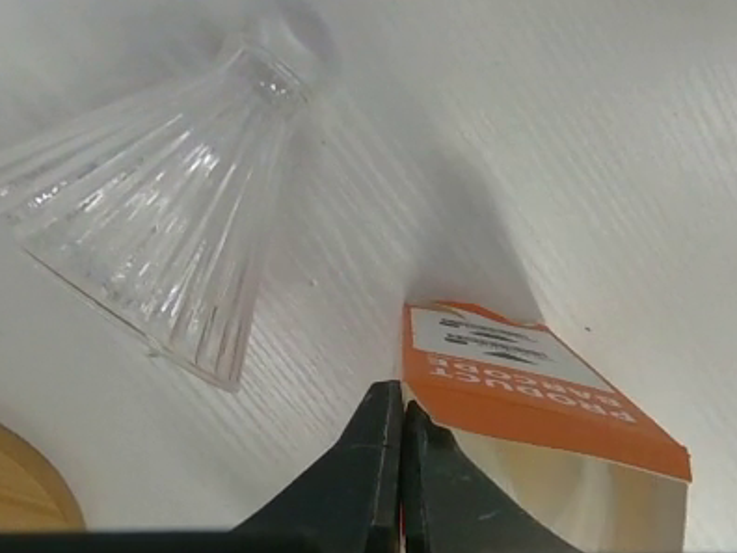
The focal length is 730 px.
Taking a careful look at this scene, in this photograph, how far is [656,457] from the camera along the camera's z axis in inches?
5.54

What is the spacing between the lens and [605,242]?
24.6 cm

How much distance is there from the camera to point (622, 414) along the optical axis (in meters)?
0.154

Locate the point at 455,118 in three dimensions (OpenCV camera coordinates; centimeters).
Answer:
(2.8, -5.0, 23.3)

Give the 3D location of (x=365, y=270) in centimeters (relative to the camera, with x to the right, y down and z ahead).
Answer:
(-0.1, -0.2, 24.8)

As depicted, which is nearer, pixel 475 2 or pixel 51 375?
pixel 475 2

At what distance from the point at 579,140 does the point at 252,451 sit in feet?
0.525

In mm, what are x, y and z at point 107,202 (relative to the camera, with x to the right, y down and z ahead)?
(-85, -24, 240)

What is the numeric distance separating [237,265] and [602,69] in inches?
5.26

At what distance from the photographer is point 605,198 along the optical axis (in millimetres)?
241

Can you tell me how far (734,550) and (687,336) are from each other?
0.337 feet

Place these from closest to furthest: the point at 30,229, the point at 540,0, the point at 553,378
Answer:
the point at 553,378
the point at 540,0
the point at 30,229

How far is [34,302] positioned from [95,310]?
0.068ft

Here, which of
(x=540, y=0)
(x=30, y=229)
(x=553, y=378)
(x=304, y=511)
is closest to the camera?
(x=304, y=511)

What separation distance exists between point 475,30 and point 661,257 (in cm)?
9.9

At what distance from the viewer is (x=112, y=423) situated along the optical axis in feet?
0.871

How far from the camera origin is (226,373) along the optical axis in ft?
0.852

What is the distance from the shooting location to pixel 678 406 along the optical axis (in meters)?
0.265

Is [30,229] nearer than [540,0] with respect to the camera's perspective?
No

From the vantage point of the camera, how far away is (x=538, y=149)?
236 mm

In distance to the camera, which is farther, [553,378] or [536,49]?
[536,49]

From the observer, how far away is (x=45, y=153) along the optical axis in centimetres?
23.6

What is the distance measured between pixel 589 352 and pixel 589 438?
0.122 meters
